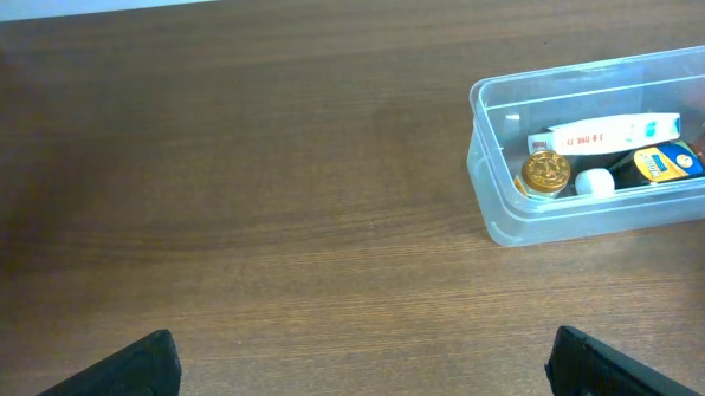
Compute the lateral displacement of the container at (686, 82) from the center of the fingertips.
30.7 cm to the right
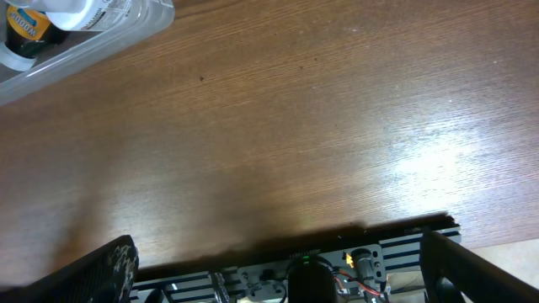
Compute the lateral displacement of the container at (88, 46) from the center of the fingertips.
20.8 cm to the left
